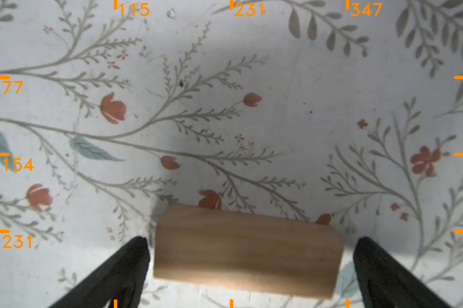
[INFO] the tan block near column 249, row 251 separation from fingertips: 1.1 cm
